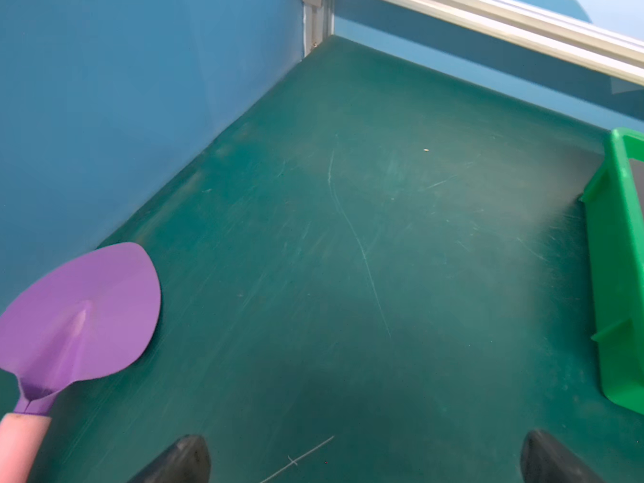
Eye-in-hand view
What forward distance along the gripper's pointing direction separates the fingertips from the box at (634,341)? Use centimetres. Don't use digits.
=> Eight centimetres.
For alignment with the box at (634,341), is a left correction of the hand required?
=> No.
